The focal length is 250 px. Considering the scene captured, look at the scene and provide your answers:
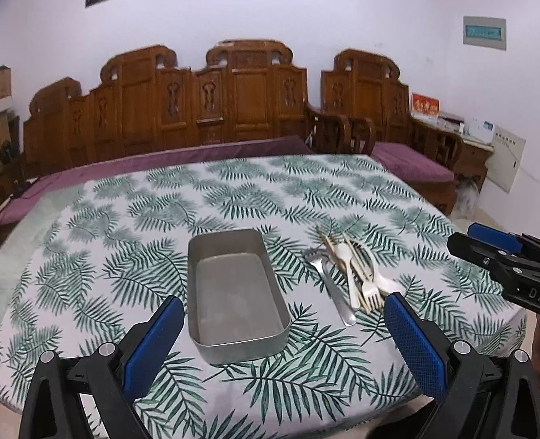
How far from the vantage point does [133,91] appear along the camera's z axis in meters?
1.19

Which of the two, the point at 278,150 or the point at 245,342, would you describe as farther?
the point at 278,150

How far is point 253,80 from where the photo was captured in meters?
1.32

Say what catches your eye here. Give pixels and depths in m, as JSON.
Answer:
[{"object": "leaf-print tablecloth", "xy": [244, 203], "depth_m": 0.597}, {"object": "empty grey metal tray", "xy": [234, 289], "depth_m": 0.374}, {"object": "carved wooden bench", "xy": [220, 106], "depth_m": 1.337}]

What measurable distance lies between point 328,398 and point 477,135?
2070mm

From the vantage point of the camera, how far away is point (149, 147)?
4.348ft

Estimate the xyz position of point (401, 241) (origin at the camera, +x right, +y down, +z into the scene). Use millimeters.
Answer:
(280, 45, 474)

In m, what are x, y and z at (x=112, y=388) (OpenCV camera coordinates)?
(-0.051, 0.052, 0.052)

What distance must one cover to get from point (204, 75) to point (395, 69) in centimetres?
131.4

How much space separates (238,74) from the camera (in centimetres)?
129.0

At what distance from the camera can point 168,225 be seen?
20.32 inches

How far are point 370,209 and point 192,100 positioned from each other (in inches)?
47.94

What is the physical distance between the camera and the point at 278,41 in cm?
122.9

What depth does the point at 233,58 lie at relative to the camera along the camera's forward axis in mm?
1242

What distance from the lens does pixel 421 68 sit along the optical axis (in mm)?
1396

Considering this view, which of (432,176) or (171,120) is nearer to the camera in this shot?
(432,176)

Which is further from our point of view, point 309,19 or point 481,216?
point 481,216

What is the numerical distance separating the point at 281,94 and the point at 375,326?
1.41 meters
